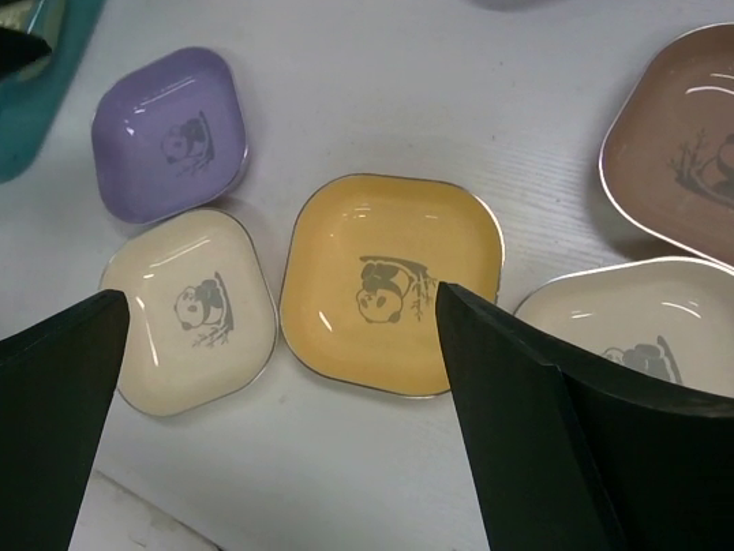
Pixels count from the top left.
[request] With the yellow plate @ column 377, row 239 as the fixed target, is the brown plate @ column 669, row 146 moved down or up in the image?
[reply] Down
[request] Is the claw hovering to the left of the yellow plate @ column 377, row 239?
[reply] Yes
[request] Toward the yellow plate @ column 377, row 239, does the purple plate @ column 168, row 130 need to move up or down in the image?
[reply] Down
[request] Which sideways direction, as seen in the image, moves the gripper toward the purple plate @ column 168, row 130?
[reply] Left
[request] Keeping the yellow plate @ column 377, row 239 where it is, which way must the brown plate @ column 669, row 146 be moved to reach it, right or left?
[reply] Left
